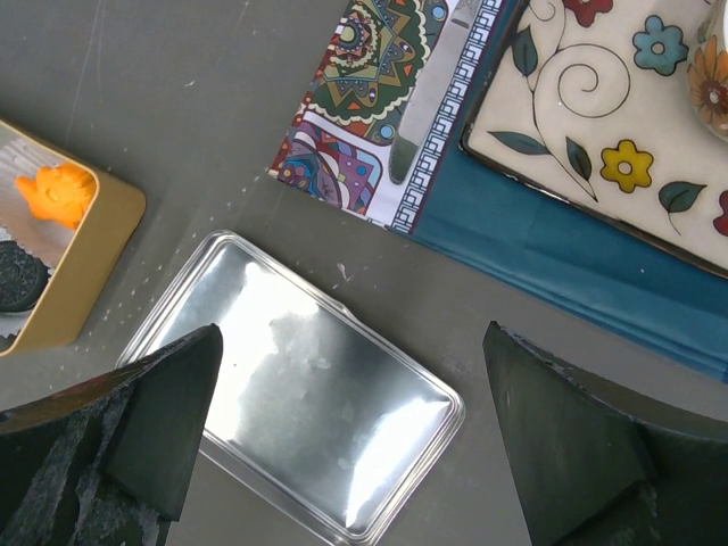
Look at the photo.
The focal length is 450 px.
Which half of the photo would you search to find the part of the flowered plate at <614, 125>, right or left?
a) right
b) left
a)
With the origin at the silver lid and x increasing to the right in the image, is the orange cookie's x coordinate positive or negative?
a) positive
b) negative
b)
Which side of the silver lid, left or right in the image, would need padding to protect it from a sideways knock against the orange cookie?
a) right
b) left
b)
